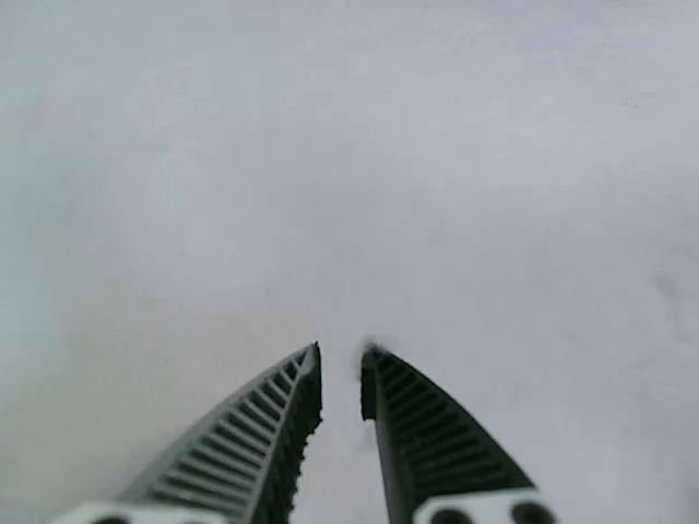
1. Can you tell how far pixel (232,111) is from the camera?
189 mm.
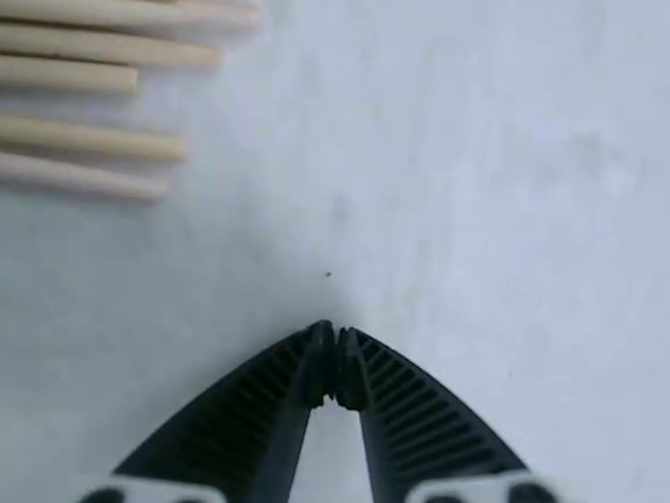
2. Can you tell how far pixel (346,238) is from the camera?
156 mm.
